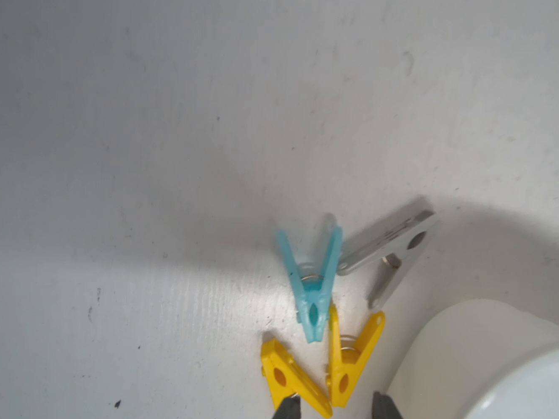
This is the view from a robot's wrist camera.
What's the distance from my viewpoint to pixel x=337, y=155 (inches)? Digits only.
5
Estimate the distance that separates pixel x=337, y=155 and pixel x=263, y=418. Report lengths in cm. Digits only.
15
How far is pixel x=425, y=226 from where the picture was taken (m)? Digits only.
0.14
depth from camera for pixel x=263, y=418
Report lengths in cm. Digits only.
16
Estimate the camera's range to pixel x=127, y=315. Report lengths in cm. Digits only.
15
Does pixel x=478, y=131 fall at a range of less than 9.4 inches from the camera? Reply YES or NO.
YES.
